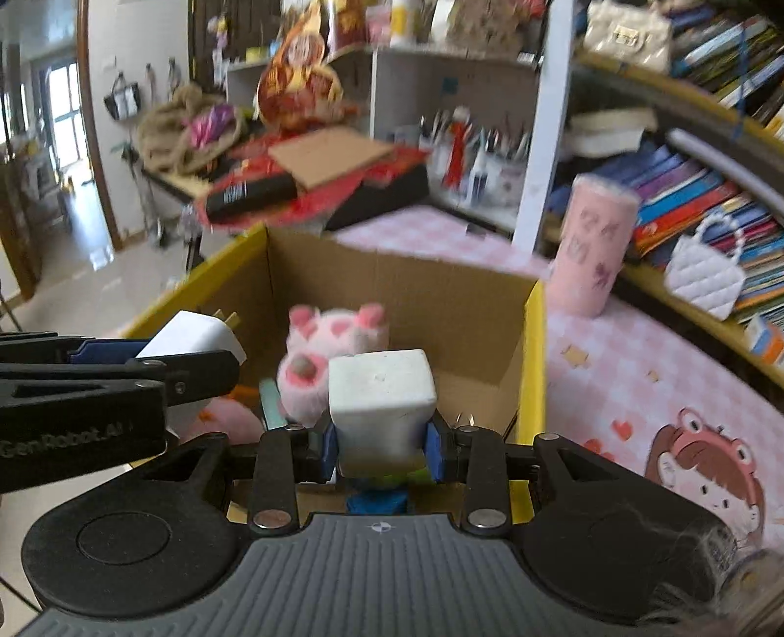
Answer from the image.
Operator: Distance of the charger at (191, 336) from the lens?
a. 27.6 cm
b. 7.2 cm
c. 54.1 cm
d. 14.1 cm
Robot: d
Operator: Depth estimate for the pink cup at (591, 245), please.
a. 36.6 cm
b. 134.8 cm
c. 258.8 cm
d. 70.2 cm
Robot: a
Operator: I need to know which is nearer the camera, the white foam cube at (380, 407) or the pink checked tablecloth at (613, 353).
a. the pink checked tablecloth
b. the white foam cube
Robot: b
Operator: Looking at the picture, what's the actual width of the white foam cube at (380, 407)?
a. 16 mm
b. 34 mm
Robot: b
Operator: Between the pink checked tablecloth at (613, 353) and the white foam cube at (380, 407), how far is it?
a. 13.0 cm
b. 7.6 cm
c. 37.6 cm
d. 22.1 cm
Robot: c
